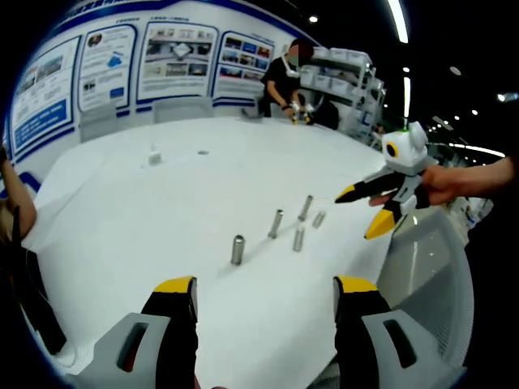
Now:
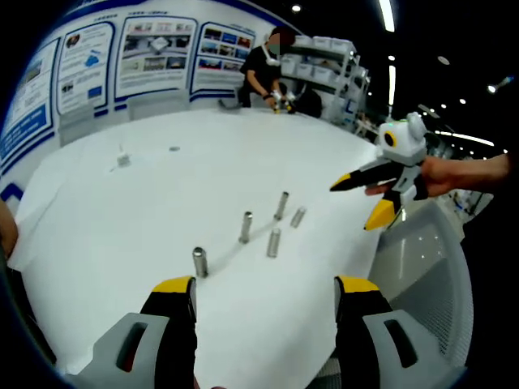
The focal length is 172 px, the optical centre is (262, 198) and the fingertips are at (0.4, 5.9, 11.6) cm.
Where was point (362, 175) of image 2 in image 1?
[366, 186]
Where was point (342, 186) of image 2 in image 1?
[347, 198]
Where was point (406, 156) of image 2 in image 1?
[408, 165]
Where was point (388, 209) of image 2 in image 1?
[387, 219]
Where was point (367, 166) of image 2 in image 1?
[371, 177]
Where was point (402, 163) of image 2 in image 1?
[404, 173]
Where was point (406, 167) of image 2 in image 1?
[407, 177]
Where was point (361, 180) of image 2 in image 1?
[365, 191]
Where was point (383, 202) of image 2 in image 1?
[383, 212]
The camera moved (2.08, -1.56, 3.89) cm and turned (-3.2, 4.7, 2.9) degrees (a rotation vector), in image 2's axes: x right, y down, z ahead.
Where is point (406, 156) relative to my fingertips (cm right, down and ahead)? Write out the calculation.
Same point in image 1: (408, 165)
Lens distortion: too large to triangulate
Estimated depth: about 18.0 cm
Right of the camera: about 21.1 cm
Down from the camera: about -6.2 cm
Offset = (right, down, depth) - fingertips = (21.1, -6.2, 18.0) - (0.4, 5.9, 11.6) = (20.7, -12.1, 6.4) cm
If I closed now, would that point be between the fingertips? no
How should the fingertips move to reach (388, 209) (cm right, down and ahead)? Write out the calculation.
Same point in image 1: (387, 219)
Lens distortion: too large to triangulate
Estimated depth: about 17.0 cm
Right of the camera: about 15.4 cm
Down from the camera: about 1.4 cm
Offset = (right, down, depth) - fingertips = (15.4, 1.4, 17.0) - (0.4, 5.9, 11.6) = (15.0, -4.5, 5.4) cm
If I closed now, would that point be between the fingertips? no
